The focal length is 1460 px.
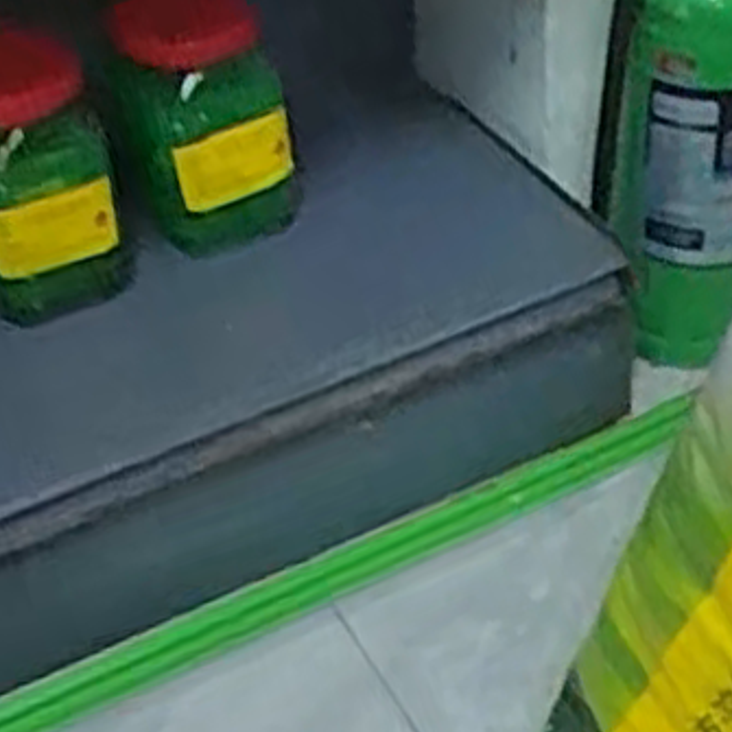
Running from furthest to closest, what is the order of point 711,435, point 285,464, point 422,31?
point 422,31 → point 285,464 → point 711,435

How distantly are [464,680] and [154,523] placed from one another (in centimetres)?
22.9

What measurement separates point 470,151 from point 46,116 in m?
0.27

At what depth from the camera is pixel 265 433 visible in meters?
0.94

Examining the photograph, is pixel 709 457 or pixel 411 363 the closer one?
pixel 709 457

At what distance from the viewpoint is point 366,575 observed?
102.0cm

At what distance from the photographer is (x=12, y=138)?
2.863ft

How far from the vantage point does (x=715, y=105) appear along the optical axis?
1011 millimetres

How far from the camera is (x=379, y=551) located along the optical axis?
103.6 centimetres

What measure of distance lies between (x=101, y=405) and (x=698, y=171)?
453mm

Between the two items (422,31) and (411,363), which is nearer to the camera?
(411,363)

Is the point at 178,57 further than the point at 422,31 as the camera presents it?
No

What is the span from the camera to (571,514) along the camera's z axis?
3.398 ft

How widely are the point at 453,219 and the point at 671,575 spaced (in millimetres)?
334

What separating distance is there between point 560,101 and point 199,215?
29.9cm

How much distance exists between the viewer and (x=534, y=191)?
96.9 centimetres

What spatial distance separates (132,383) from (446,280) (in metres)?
0.21

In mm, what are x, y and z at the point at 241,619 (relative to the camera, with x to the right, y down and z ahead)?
(-85, 174, 1007)

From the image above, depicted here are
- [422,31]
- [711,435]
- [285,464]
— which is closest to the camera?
[711,435]

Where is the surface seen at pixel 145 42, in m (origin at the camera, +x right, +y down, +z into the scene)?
(-0.134, -0.197, 0.899)

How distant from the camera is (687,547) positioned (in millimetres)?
711

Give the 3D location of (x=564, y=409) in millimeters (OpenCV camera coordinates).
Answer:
(146, 32, 1064)

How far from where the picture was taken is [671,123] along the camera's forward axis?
1.01 m
